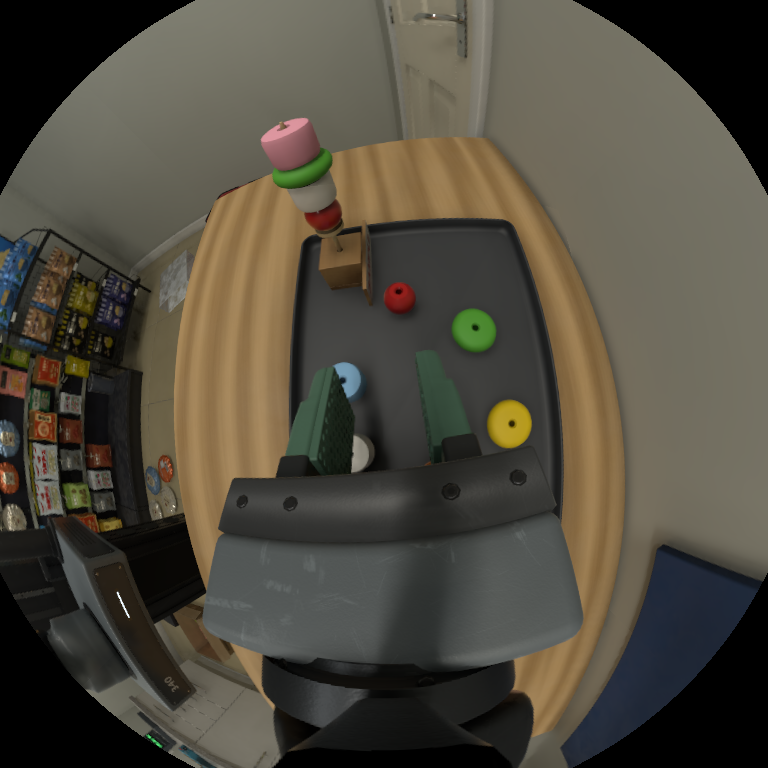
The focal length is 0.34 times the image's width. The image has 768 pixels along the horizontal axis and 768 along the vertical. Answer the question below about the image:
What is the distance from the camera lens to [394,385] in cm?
20.6

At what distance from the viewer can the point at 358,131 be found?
1.021 metres

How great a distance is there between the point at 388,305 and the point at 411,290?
2.2 cm

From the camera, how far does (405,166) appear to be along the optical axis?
259mm

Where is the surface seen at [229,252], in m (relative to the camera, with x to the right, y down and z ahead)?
(-0.206, -0.175, 0.270)

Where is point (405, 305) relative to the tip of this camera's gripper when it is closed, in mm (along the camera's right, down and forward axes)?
(18, -64, 64)

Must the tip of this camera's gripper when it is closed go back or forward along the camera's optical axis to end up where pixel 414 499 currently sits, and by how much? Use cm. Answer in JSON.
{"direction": "back", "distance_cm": 7.3}

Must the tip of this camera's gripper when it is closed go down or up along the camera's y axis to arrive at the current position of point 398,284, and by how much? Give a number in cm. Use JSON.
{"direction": "up", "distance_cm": 8.1}

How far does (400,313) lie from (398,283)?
0.025 m

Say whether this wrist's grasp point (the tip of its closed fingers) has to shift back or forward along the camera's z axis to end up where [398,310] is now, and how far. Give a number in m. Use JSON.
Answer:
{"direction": "forward", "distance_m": 0.068}

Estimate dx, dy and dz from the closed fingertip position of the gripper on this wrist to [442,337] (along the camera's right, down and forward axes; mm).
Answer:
(49, -41, 76)

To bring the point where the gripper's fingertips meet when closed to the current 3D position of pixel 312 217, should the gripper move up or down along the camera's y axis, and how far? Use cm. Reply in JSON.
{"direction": "up", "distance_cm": 11.3}

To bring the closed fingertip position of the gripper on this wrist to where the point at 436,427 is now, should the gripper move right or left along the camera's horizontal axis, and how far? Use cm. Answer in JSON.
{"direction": "right", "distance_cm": 1.8}

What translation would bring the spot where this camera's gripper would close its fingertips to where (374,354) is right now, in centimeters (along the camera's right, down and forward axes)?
(-0.7, -2.6, 8.1)

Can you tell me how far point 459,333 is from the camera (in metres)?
0.193

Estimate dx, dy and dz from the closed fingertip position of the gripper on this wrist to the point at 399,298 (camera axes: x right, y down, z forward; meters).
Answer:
(0.013, -0.068, 0.060)

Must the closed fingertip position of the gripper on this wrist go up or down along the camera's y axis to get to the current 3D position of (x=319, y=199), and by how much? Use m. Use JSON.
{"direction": "up", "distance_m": 0.114}

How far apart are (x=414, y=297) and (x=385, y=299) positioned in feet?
0.077

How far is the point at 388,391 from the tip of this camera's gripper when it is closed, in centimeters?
7.4

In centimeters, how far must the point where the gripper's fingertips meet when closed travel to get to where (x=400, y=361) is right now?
8.1
